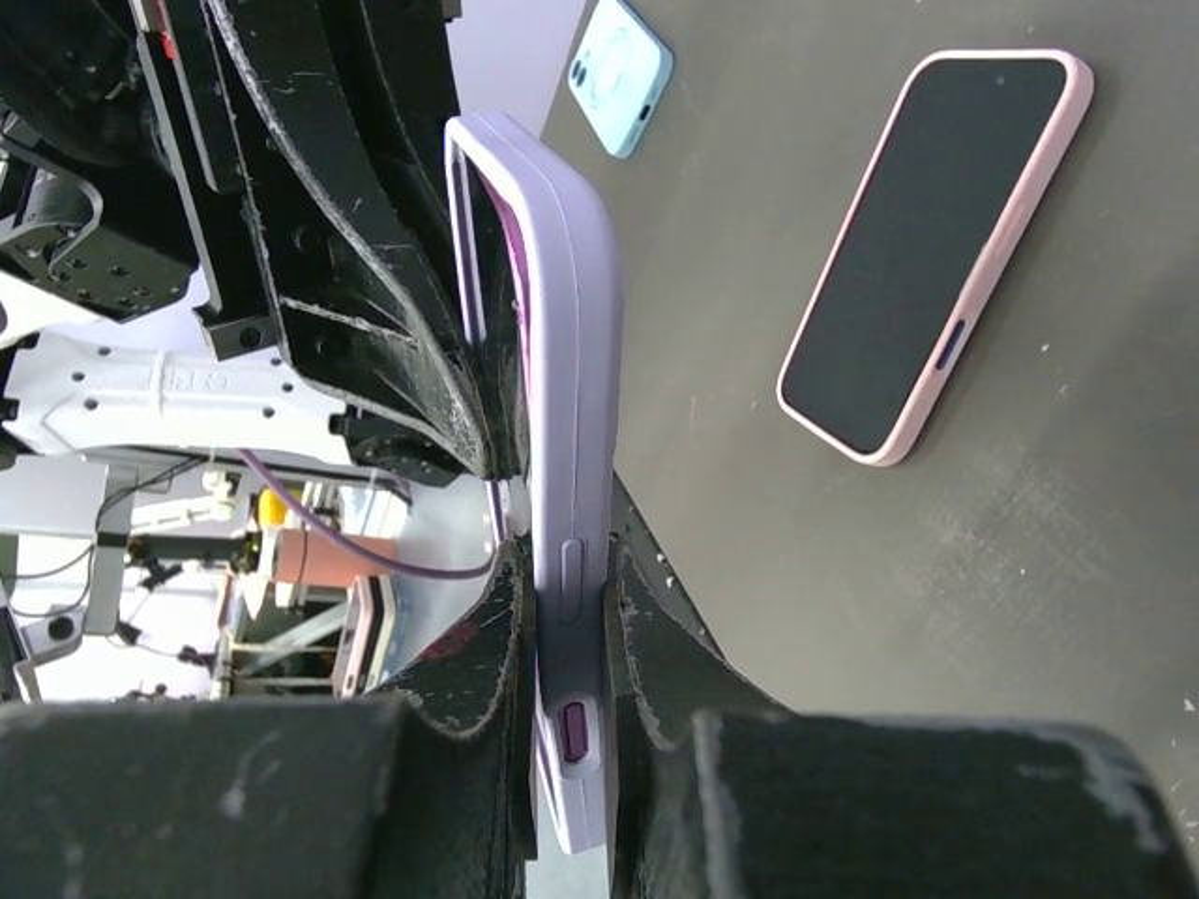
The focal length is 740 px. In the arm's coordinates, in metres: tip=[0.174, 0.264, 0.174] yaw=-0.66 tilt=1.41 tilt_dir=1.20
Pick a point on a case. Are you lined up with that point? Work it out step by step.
Case: pixel (568, 283)
Spot straight below the gripper: (1039, 616)
Error right in the image ≈ 0.061 m (measured in the arm's xy plane; from this camera angle, the point appears left of the landing spot)
Error up in the image ≈ 0.017 m
Image right, in the arm's axes = (cos(yaw), sin(yaw)) = (cos(-0.66), sin(-0.66)) = (0.790, -0.613)
Image up, in the arm's axes = (-sin(yaw), cos(yaw)) = (0.613, 0.790)
Move = error right × image right + error up × image up = 0.061 × (0.790, -0.613) + 0.017 × (0.613, 0.790) = (0.059, -0.024) m
New position = tip + move = (0.174, 0.264) + (0.059, -0.024) = (0.233, 0.240) m
Distance to move = √(0.059² + (-0.024)²) = 0.064 m
Lined up (within 0.02 m)? 0.064 ≥ 0.02, so no
